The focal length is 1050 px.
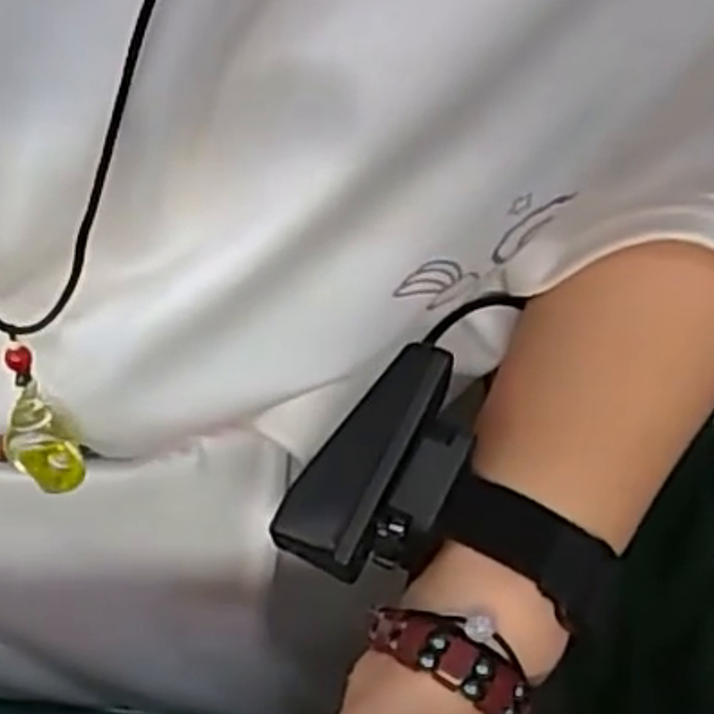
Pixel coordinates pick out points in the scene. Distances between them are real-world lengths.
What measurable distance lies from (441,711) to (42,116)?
17.2 centimetres

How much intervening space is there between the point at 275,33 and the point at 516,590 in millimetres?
158

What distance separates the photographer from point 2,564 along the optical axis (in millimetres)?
352

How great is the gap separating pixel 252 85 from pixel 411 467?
0.418 feet

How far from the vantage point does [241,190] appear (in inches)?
8.20

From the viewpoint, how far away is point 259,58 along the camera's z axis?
0.196 meters

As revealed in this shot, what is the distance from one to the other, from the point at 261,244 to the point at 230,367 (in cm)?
3.2

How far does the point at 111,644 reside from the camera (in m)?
0.374

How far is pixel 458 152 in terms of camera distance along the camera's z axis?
0.206 m

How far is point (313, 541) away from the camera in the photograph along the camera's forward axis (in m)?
0.290

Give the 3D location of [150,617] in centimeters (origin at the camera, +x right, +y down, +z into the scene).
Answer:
(-7.5, 9.4, 36.9)

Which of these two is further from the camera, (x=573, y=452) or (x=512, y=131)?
(x=573, y=452)

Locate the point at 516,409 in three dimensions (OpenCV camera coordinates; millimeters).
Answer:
(50, 17, 334)

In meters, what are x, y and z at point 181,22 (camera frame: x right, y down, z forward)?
(-0.029, -0.054, 0.183)

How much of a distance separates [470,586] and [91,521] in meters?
0.141

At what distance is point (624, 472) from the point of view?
0.309 metres

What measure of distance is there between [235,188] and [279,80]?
23mm

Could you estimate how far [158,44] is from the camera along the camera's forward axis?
0.184 metres

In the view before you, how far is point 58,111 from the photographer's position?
0.634 ft
